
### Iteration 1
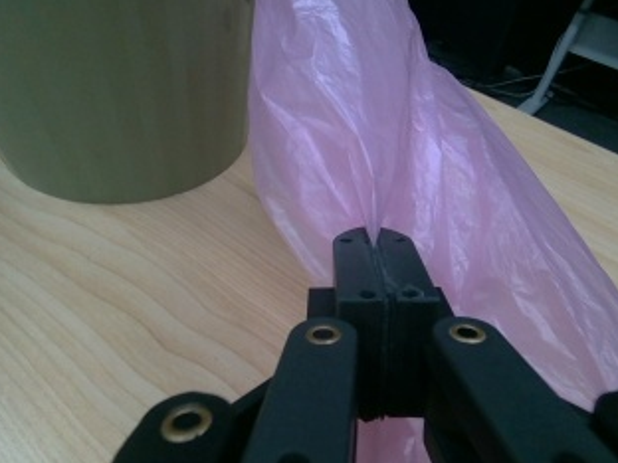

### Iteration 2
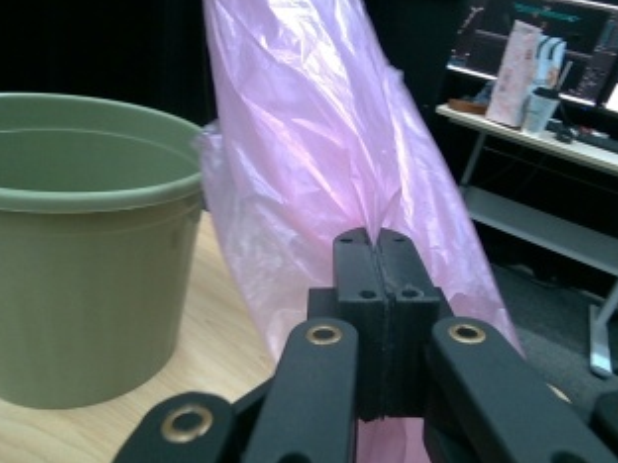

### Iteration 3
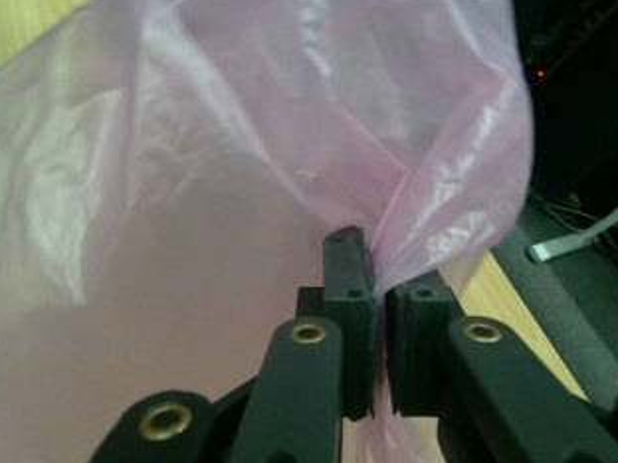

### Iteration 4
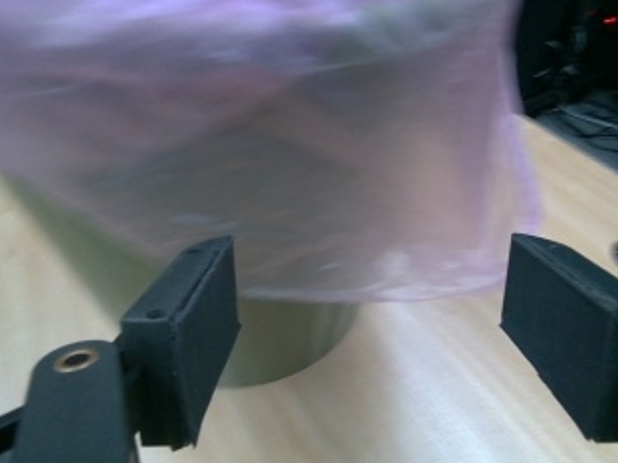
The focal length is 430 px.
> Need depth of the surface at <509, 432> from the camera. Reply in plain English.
Approximately 0.221 m.
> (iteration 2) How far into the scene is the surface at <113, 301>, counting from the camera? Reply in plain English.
I'd estimate 0.307 m.
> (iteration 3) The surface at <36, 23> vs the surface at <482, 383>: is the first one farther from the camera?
Yes
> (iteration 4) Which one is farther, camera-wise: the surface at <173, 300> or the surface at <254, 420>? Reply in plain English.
That would be the surface at <254, 420>.
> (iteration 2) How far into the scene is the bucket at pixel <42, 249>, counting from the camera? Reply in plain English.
About 0.263 m.
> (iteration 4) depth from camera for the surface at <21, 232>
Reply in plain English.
Approximately 0.312 m.
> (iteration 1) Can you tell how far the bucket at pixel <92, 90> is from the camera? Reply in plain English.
Somewhere near 0.205 m.
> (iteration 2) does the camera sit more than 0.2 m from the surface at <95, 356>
Yes
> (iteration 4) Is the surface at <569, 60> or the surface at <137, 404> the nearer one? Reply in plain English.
Pretty sure it's the surface at <137, 404>.
